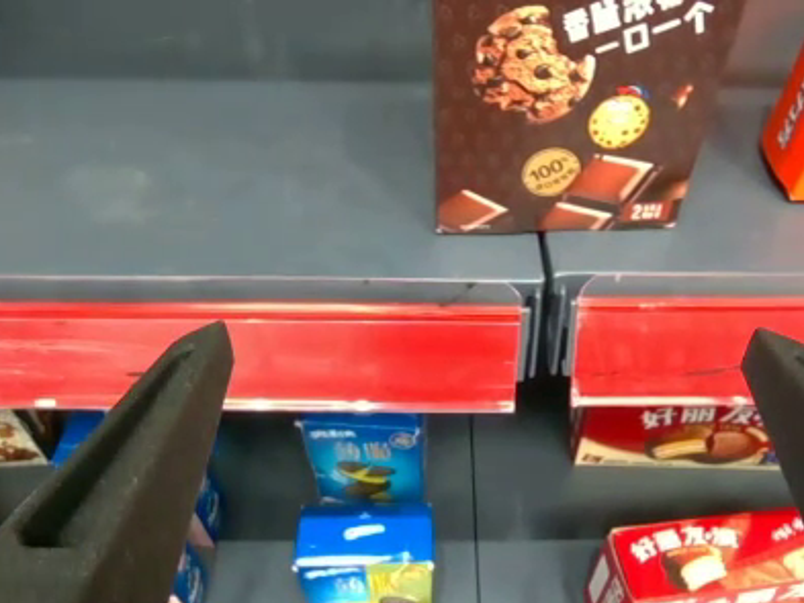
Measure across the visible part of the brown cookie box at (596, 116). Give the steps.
True span ≈ 8.4 cm
Edges: (436, 116), (710, 116)
Span in the image = 710 − 436 = 274 px
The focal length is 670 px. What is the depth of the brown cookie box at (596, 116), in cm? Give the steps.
Distance = focal length × true span ÷ span in the image = 670 × 8.4 ÷ 274 = 20.5 cm
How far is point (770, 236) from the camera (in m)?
0.236
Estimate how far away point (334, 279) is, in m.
0.226
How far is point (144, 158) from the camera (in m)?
0.274
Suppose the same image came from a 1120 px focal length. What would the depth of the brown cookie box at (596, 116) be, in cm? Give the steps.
Distance = focal length × true span ÷ span in the image = 1120 × 8.4 ÷ 274 = 34.3 cm
